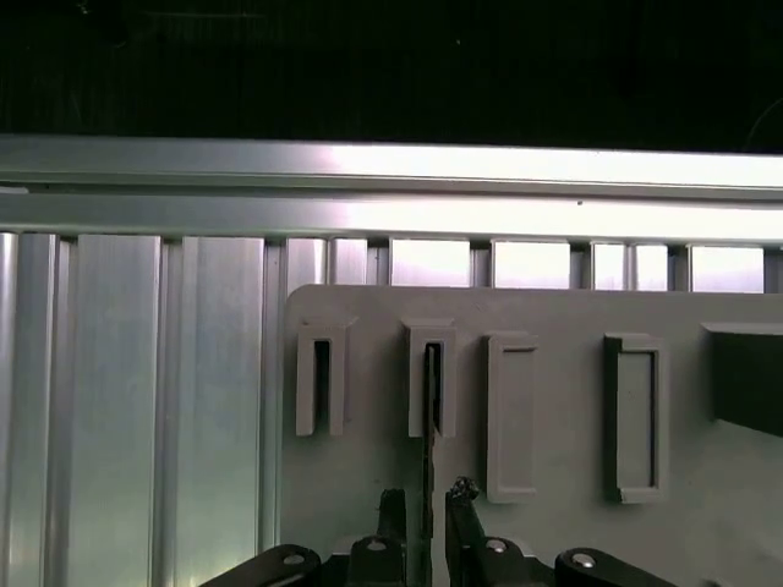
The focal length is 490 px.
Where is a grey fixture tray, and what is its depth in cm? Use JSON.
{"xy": [582, 400], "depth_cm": 18.1}
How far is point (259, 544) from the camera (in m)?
0.182
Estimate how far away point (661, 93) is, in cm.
101.7
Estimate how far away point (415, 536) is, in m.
0.178
